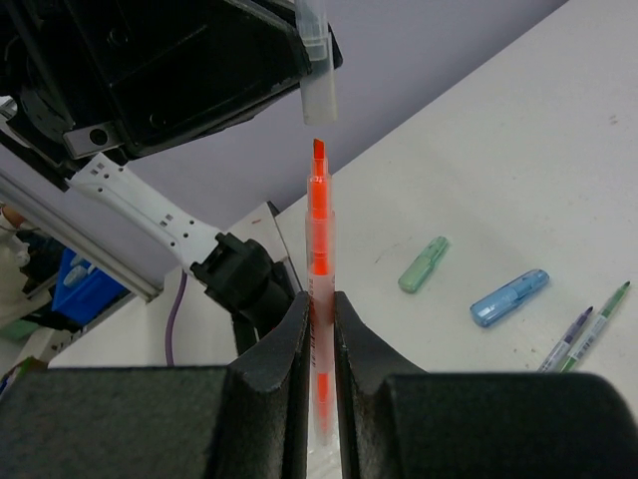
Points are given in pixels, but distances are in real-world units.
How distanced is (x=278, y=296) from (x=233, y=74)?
0.439 meters

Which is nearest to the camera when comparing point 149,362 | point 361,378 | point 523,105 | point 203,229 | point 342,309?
point 361,378

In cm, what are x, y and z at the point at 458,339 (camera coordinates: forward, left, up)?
(41.0, -13.7, -9.8)

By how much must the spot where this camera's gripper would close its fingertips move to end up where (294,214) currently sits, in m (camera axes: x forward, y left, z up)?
(0.580, 0.059, 0.077)

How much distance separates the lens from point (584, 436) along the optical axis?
30 millimetres

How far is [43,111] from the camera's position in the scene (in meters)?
0.202

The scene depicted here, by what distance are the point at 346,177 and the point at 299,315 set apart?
616mm

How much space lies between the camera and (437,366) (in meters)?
0.403

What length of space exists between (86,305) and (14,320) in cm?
64.8

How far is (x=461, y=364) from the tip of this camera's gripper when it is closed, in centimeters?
29.5

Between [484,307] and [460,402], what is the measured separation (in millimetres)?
402

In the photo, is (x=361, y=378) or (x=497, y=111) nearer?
(x=361, y=378)

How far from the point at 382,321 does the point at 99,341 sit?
0.627 metres

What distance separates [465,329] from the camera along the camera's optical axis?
1.353 feet

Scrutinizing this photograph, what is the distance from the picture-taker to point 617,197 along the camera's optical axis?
1.365 feet

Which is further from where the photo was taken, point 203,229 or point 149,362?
point 149,362

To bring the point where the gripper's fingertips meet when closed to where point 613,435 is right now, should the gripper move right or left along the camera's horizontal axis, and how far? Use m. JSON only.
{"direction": "right", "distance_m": 0.024}

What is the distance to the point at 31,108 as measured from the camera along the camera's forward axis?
209 mm

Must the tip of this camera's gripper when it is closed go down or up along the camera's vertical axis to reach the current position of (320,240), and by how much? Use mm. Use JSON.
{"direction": "up", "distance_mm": 19}

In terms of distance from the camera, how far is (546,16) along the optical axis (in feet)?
2.453

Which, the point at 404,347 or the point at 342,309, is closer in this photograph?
the point at 342,309

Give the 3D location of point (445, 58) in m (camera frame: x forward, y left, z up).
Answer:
(0.737, -0.224, 0.354)

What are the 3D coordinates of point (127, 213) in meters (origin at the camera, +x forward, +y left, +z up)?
(0.461, 0.236, 0.039)

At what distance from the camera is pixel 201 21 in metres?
0.110

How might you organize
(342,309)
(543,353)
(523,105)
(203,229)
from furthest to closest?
1. (523,105)
2. (203,229)
3. (543,353)
4. (342,309)

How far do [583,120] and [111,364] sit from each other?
2.804 feet

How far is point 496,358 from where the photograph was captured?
0.377 metres
